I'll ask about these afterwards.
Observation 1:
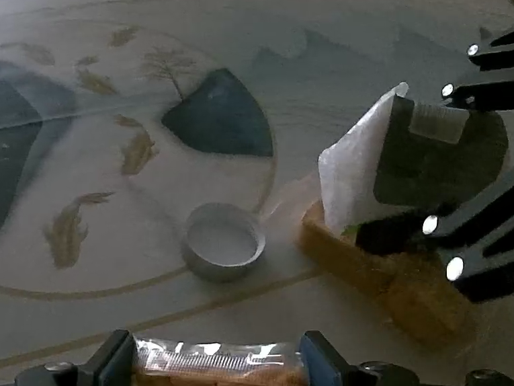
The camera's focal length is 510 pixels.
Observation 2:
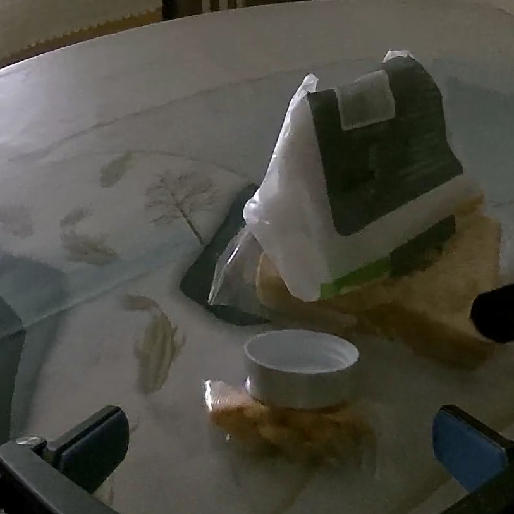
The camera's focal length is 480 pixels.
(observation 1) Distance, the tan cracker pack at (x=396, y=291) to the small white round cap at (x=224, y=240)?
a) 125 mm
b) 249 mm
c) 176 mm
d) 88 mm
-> d
